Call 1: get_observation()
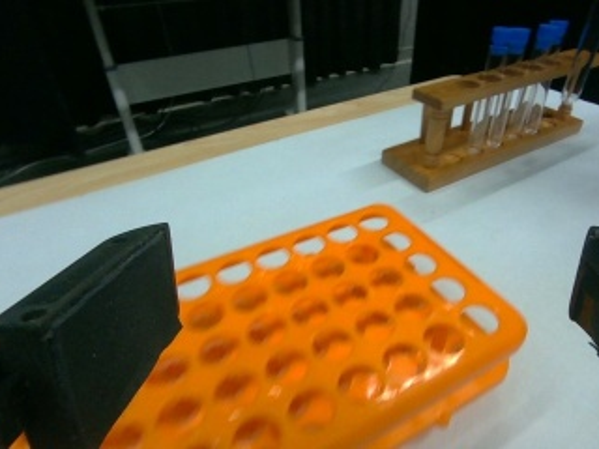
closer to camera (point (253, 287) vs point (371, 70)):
point (253, 287)
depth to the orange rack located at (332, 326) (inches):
7
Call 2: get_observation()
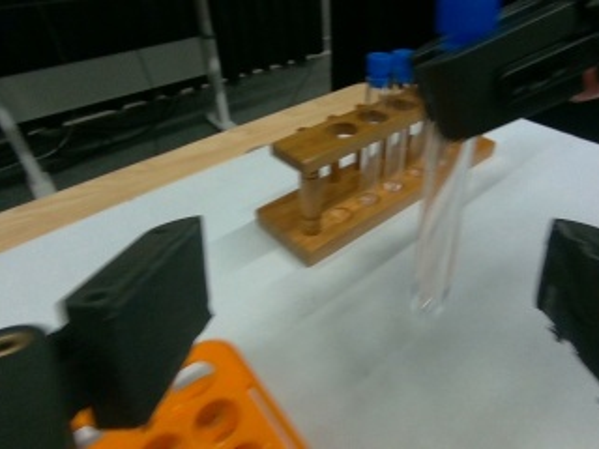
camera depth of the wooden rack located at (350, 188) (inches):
13
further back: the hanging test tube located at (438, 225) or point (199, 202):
point (199, 202)
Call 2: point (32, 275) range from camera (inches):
12
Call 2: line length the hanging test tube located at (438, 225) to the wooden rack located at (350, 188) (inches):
8
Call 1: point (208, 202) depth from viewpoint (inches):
14
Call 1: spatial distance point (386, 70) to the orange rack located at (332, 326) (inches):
109
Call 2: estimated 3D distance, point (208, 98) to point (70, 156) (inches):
29
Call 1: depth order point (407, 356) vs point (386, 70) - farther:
point (386, 70)
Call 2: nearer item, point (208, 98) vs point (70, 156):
point (70, 156)
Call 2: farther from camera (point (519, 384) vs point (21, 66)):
point (21, 66)
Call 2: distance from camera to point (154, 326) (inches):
3
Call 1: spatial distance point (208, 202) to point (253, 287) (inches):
7
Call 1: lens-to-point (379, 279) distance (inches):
9
